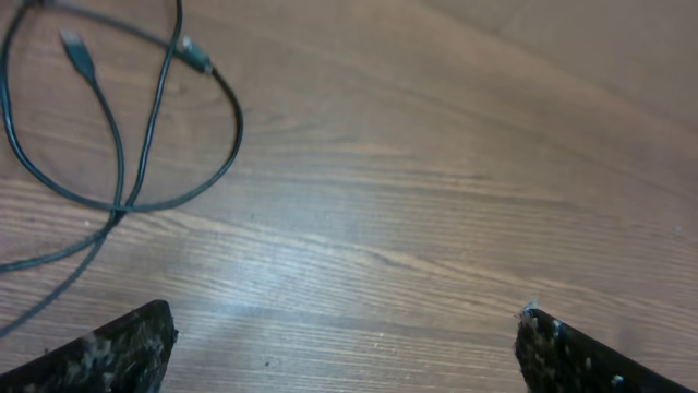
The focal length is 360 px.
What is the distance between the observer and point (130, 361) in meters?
0.08

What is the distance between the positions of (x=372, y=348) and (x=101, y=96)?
33.2 cm

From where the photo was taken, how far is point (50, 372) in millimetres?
58

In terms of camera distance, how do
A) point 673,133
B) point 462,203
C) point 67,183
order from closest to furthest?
point 67,183 < point 462,203 < point 673,133

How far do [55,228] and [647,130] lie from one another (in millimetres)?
889

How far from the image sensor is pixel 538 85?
22.13 inches

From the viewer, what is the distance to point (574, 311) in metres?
0.46

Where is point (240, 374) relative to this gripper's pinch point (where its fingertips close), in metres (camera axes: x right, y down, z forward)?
(-0.089, 0.112, 0.194)

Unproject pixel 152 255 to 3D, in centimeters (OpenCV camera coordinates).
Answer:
(-16.2, 4.8, 28.8)

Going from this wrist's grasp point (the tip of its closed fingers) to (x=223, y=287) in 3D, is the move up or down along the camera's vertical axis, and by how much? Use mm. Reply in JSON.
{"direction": "down", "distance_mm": 43}

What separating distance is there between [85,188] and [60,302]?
8.8 cm

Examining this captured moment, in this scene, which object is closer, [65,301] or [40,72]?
[65,301]

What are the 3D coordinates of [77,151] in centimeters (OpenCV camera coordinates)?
(-22.3, -3.8, 28.7)

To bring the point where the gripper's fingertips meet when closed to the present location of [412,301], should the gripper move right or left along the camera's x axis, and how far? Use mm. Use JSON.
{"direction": "right", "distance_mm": 66}

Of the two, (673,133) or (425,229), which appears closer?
(425,229)

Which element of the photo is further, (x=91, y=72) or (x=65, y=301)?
(x=91, y=72)

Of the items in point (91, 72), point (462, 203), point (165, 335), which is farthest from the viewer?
point (462, 203)

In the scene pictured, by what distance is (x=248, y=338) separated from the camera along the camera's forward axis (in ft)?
0.98

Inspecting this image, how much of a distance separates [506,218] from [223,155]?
1.147ft

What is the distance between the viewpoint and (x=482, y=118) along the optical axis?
489mm

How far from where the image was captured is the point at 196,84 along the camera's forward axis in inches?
13.49

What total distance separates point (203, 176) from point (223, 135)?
45 millimetres

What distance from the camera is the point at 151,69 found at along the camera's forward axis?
0.33m

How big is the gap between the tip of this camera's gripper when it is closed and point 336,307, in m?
0.25

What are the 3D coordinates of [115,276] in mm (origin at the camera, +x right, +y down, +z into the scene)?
(-183, 62, 274)

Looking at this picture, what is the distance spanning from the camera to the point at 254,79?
14.51 inches

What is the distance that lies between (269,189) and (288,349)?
0.481ft
